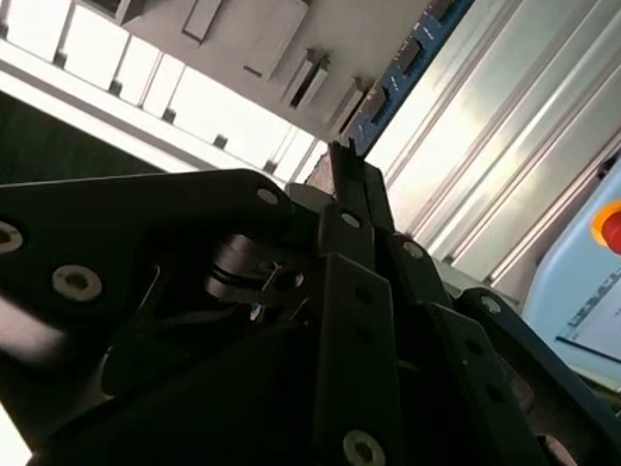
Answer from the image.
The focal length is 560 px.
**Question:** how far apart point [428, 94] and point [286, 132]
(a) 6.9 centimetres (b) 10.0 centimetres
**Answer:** b

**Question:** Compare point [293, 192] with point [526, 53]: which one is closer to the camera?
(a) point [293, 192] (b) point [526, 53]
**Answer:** a

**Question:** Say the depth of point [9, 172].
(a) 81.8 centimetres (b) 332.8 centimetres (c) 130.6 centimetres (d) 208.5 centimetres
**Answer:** c

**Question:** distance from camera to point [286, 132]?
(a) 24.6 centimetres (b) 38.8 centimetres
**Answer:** b

